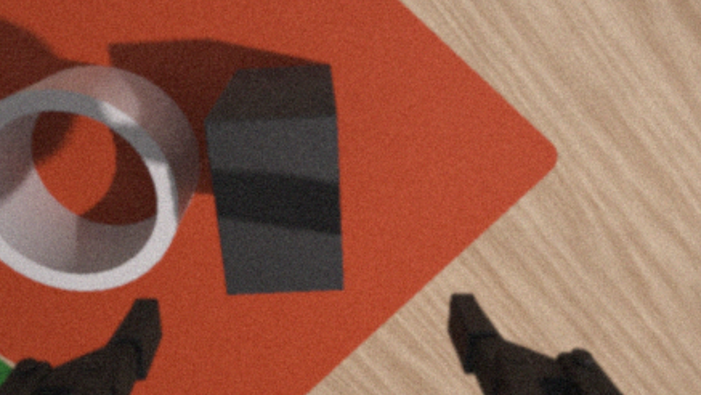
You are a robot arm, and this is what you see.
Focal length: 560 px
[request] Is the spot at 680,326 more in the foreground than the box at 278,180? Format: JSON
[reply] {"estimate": false}
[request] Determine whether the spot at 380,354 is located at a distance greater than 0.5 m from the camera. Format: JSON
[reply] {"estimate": false}
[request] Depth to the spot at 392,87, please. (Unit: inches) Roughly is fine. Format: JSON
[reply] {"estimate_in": 11}
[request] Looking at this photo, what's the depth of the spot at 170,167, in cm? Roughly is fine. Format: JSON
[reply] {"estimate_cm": 23}
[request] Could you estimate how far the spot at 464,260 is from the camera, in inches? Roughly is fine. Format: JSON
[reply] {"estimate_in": 12}
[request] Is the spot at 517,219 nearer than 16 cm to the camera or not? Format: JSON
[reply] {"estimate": false}
